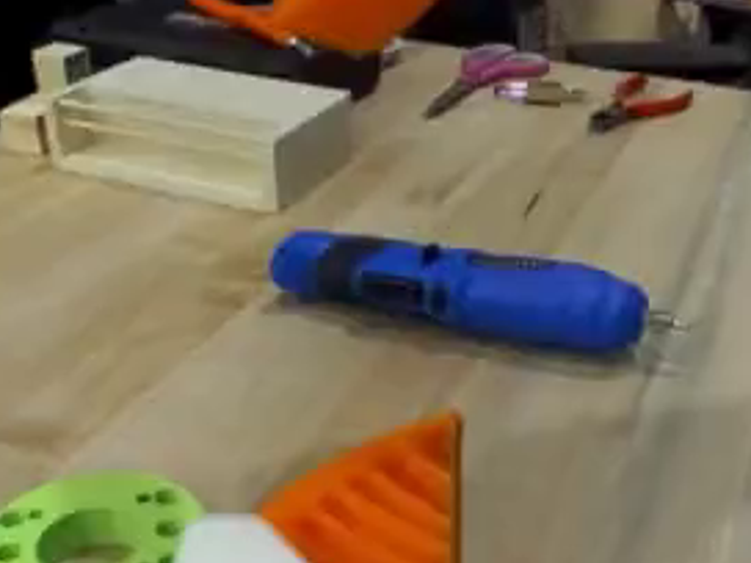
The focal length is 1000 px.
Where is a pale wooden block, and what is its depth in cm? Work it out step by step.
Location: (202, 128)
Edges: (51, 109), (343, 158)
Apparent size = sqrt((343 - 51)^2 + (158 - 109)^2) = 296 px
Real size ≈ 20.8 cm
Distance from the camera = focal length * real size / apparent size = 1000 * 20.8 / 296 = 70.3 cm
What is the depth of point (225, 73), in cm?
74.7
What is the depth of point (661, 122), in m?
0.840
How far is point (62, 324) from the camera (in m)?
0.542
